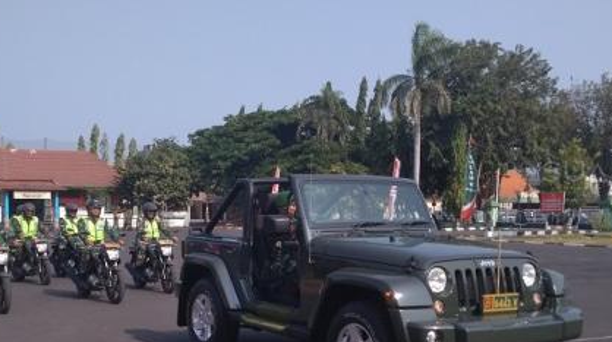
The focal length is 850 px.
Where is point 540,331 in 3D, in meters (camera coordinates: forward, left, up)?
(6.88, -1.88, -1.28)

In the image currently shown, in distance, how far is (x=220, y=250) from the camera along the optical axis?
30.5 feet

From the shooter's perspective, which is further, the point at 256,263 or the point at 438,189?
the point at 438,189

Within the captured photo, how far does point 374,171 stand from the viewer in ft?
181

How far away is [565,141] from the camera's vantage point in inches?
2636

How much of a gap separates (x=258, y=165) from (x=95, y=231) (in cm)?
4500

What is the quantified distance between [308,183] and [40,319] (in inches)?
242

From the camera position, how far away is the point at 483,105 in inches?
2165

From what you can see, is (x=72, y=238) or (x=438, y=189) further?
(x=438, y=189)

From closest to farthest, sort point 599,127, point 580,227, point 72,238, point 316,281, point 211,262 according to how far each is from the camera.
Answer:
point 316,281 < point 211,262 < point 72,238 < point 580,227 < point 599,127

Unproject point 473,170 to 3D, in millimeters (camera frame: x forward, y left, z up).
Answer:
(42659, -8326, 36)

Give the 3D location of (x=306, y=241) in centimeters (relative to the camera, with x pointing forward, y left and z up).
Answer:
(784, -1, -65)

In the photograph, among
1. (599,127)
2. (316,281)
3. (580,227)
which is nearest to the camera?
(316,281)

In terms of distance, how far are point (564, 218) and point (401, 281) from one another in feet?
158

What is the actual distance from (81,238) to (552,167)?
51204 mm

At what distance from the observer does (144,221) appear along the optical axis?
16191 mm

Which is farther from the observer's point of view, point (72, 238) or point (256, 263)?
point (72, 238)

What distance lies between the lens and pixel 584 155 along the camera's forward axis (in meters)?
61.5

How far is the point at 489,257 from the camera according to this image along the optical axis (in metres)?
7.06

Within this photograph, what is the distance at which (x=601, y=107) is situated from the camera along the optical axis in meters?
68.3

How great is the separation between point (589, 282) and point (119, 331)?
453 inches

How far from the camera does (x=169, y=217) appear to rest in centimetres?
5056

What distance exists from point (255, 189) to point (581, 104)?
64588 millimetres
